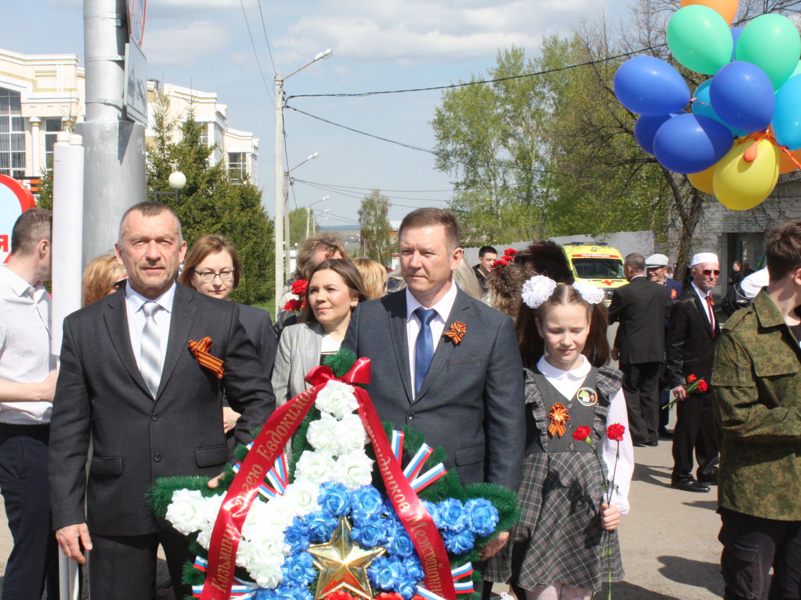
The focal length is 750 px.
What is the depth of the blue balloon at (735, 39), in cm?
513.7
